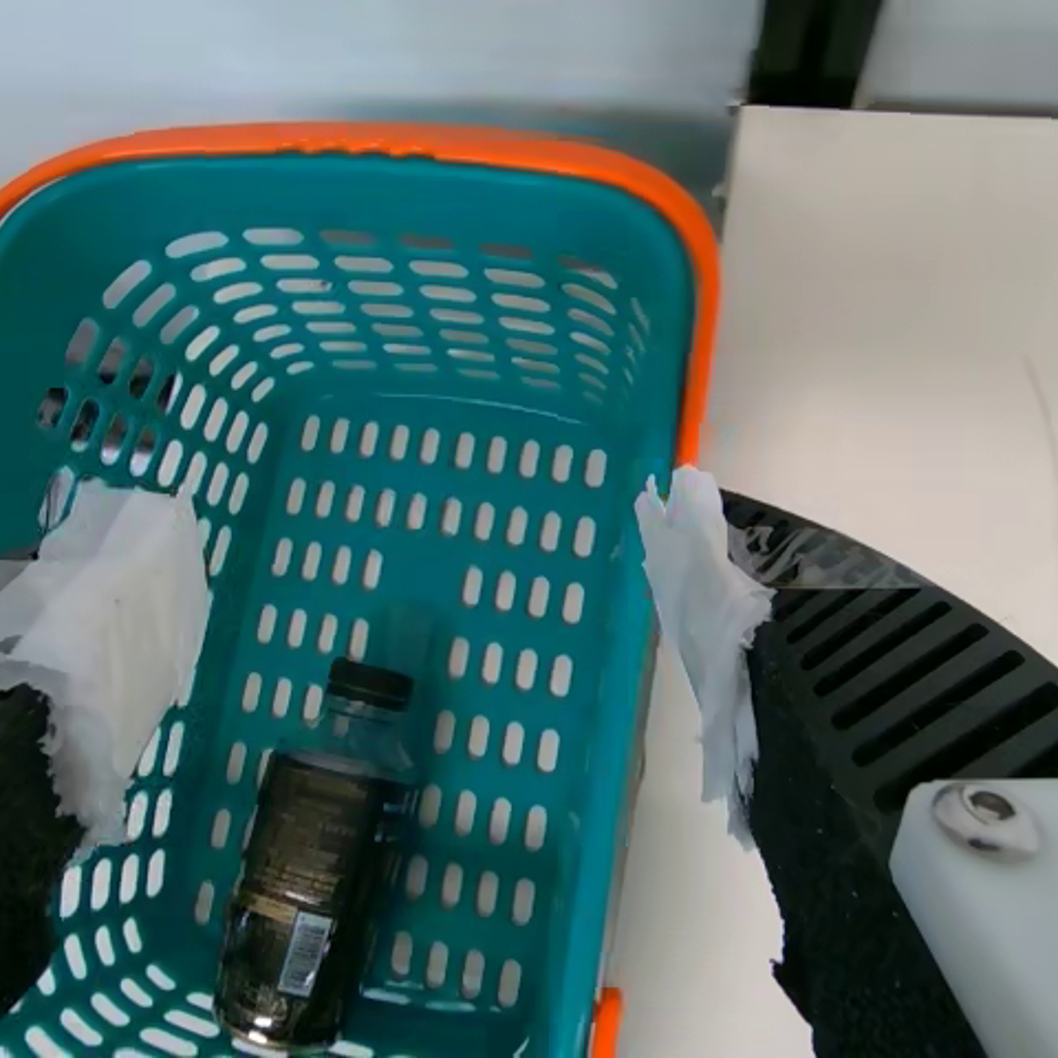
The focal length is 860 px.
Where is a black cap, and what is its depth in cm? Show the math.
Location: (358, 682)
Opposite edges: (331, 674), (410, 696)
Size in the image = √((410 - 331)² + (696 - 674)²) = 82 px
Real size ≈ 3.9 cm
Depth = focal length × real size / size in the image = 860 × 3.9 / 82 = 40.9 cm
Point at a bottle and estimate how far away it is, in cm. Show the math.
Location: (338, 794)
Opposite edges: (250, 836), (385, 876)
Size in the image = √((385 - 250)² + (876 - 836)²) = 141 px
Real size ≈ 6.3 cm
Depth = focal length × real size / size in the image = 860 × 6.3 / 141 = 38.4 cm
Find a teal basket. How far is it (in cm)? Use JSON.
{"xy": [406, 369], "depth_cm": 45.8}
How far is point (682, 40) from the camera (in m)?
0.356
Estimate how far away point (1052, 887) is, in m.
0.061
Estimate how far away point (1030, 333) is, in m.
0.291
